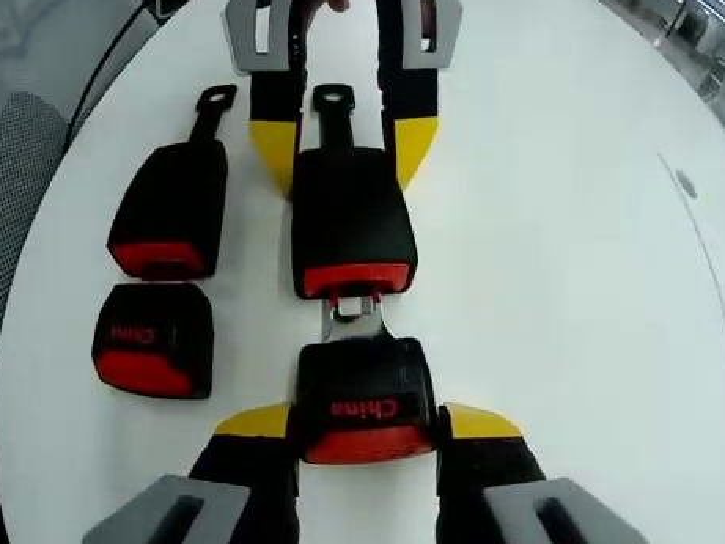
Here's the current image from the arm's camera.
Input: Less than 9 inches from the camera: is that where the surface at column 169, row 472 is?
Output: yes
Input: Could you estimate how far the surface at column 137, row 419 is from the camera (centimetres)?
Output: about 11.6 centimetres
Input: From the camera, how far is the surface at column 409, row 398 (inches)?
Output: about 4.5 inches
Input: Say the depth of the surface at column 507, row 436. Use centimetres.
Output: about 8.5 centimetres
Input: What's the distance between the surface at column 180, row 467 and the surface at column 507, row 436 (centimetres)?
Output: about 12.9 centimetres
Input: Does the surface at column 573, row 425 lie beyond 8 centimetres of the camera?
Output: yes
